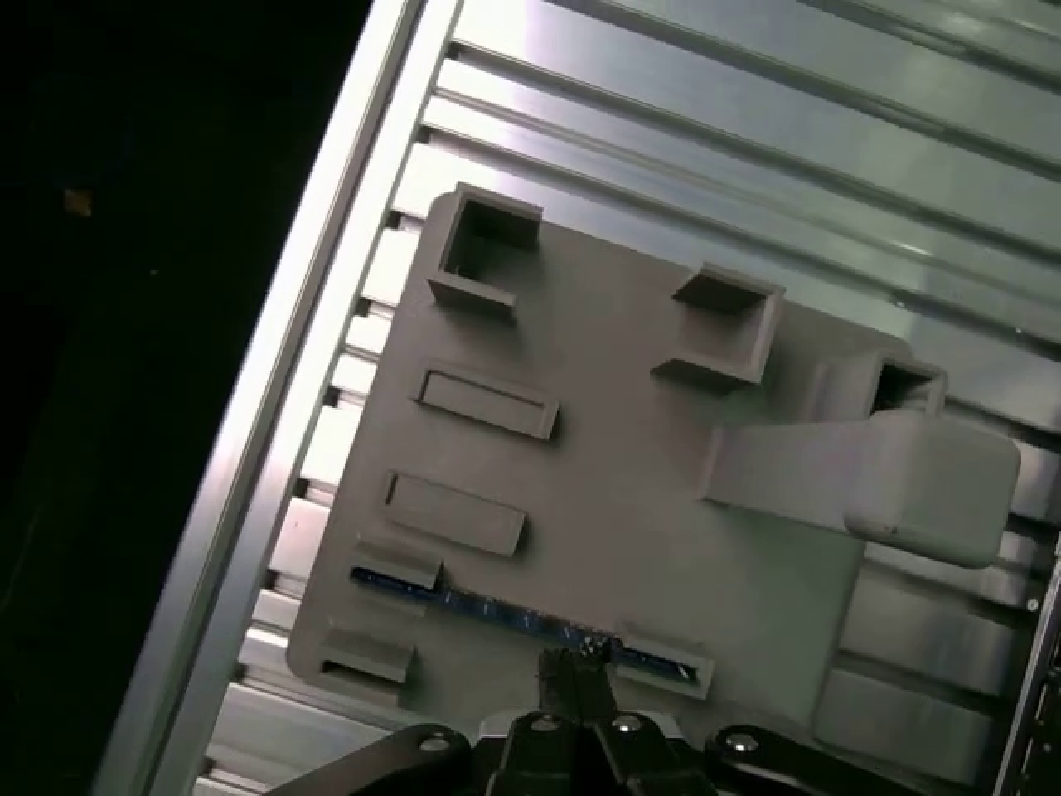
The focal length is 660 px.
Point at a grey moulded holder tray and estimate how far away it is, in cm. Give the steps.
Location: (524, 506)
Opposite edges: (360, 424), (854, 581)
Apparent size = sqrt((854 - 360)**2 + (581 - 424)**2) = 518 px
Actual size ~ 21.8 cm
Distance from the camera = focal length * actual size / apparent size = 660 * 21.8 / 518 = 27.8 cm
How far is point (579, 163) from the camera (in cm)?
28.4
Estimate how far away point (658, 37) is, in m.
0.288
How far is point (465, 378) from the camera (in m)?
0.258
